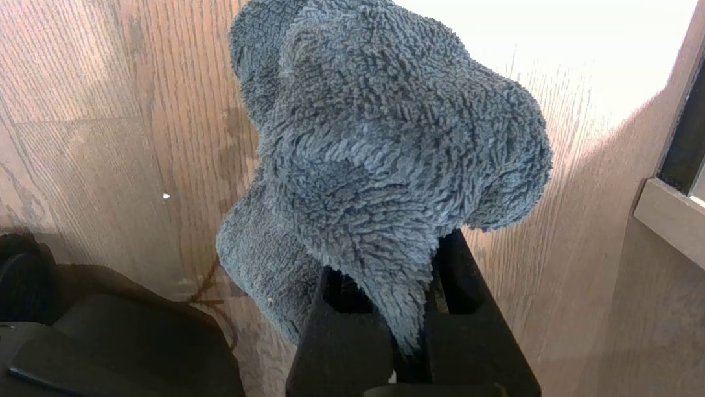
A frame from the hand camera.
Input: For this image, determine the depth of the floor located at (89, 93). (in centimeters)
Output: 41.4 cm
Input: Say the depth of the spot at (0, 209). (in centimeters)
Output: 45.8 cm
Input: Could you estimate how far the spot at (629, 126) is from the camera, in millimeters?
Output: 497 mm
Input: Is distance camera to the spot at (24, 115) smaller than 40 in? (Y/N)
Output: Y
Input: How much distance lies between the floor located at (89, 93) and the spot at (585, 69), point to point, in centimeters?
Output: 53.1 cm
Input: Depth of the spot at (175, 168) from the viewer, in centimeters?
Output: 46.3 cm
